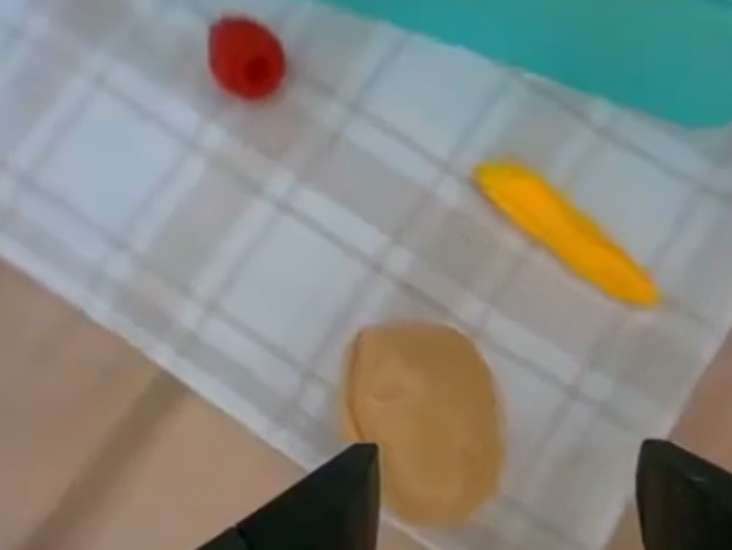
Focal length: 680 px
1. How much left-right adjustment before the fingers are lined up with the yellow-orange carrot? A rough figure will do.
3 centimetres right, roughly.
2. Along the gripper's forward direction, how far do the fingertips have left to the red berry? A rough figure will do.
Approximately 13 centimetres.
3. In this image, how far are the gripper's fingertips from the tan potato? A rough figure will do.
approx 7 centimetres
4. Operator question: how far should I jog the arm left/right and up/down to center on the red berry? A rough figure will do.
7 centimetres left and 7 centimetres up, roughly.
5. Given the gripper's current pointing direction, how far ahead of the fingertips is the yellow-orange carrot? A rough figure will do.
11 centimetres in the pointing direction.
